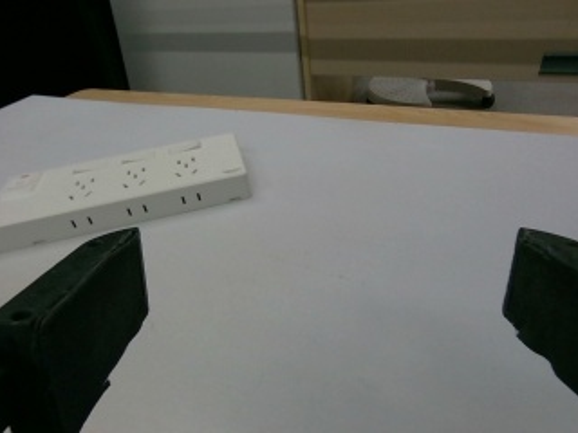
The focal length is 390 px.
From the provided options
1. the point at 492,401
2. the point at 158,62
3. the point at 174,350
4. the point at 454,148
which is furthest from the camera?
the point at 158,62

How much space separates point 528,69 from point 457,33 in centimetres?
24.8

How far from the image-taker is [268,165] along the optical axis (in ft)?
1.235

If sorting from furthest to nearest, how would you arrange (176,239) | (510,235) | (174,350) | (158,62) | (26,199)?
(158,62), (26,199), (176,239), (510,235), (174,350)

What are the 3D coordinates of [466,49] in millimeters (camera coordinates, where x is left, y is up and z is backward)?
(-580, 545, -1274)

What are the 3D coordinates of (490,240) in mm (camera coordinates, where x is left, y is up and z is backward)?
(-133, -16, -259)

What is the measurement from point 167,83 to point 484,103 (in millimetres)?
1499

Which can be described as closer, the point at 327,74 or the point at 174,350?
the point at 174,350

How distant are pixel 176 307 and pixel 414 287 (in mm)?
145

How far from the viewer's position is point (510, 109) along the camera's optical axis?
186.0cm

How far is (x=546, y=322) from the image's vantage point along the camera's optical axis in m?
0.080

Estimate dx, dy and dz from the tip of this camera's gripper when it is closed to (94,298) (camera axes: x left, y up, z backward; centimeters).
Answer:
(4.4, -0.9, 4.0)

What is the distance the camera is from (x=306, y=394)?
188mm

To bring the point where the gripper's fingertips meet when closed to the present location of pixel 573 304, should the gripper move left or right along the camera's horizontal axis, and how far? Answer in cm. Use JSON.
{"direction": "right", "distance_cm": 4.5}

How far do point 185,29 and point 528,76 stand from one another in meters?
1.286

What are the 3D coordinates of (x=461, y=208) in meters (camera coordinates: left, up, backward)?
(-0.128, 0.006, -0.290)

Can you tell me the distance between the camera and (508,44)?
3.993 feet

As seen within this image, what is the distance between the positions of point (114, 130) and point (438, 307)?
43.5 cm

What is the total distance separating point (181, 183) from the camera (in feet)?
1.043

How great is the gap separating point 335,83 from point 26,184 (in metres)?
1.627

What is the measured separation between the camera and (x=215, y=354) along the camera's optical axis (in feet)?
0.693

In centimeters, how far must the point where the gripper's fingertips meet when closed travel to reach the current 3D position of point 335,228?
17.8

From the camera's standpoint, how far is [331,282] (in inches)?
9.64

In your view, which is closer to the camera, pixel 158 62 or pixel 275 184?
pixel 275 184

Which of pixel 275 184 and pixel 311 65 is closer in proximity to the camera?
pixel 275 184

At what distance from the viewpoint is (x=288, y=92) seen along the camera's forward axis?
159.5 centimetres

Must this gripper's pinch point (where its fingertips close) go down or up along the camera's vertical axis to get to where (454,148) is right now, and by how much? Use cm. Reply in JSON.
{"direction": "up", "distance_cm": 6.9}
